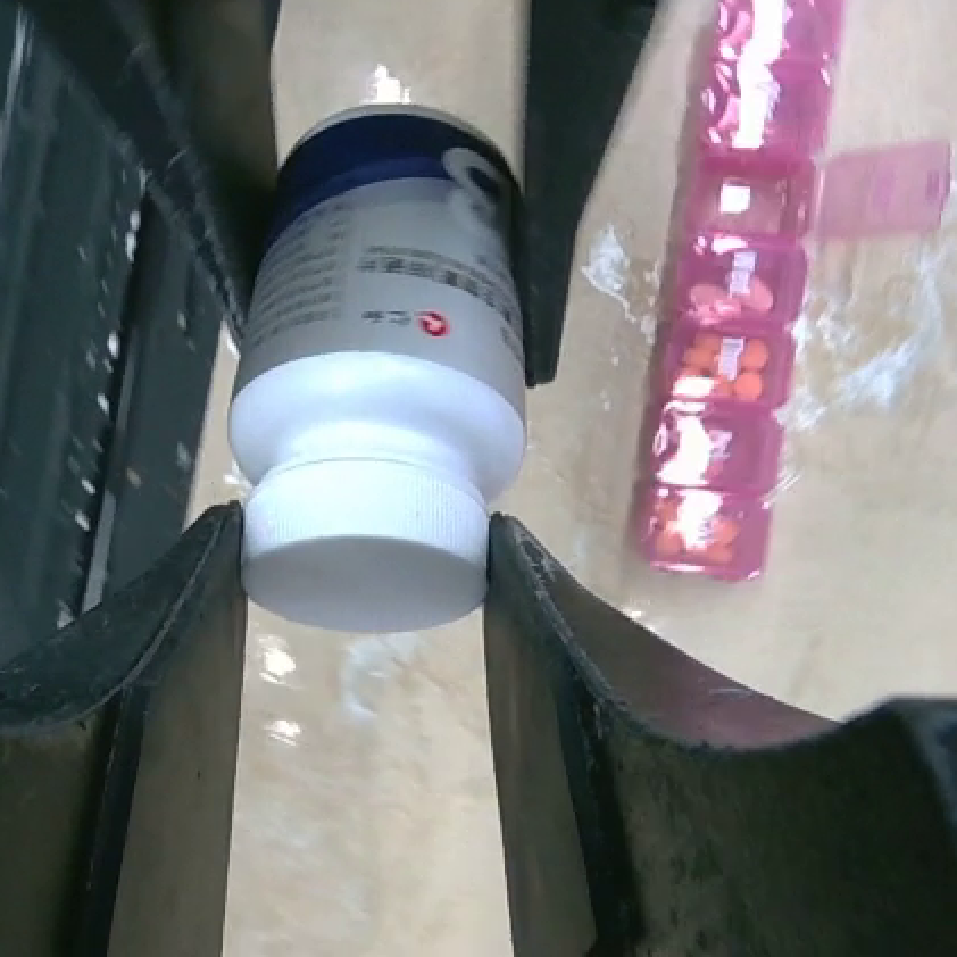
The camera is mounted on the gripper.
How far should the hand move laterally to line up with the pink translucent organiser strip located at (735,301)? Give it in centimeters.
right by 12.0 cm
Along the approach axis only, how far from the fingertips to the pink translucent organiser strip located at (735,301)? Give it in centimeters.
~13.9 cm
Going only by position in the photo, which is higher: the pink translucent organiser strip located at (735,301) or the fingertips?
the pink translucent organiser strip located at (735,301)
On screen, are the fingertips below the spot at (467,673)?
no
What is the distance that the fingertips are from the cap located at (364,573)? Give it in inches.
~0.6 in
